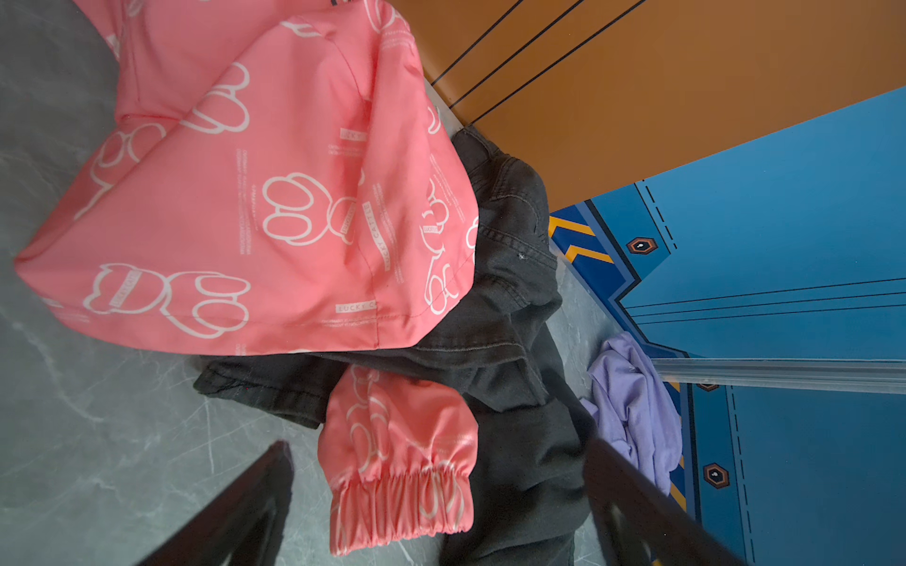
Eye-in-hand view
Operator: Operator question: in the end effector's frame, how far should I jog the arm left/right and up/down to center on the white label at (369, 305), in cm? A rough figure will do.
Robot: Left: 5 cm; down: 2 cm
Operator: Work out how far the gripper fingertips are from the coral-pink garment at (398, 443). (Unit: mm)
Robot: 99 mm
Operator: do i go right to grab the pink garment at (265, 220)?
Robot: No
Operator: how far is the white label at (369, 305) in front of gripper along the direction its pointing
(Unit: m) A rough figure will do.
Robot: 0.12 m
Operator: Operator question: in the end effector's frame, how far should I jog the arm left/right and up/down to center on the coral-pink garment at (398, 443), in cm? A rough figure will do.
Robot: Left: 2 cm; down: 7 cm
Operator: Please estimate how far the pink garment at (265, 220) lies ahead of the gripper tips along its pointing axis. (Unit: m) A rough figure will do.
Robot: 0.11 m
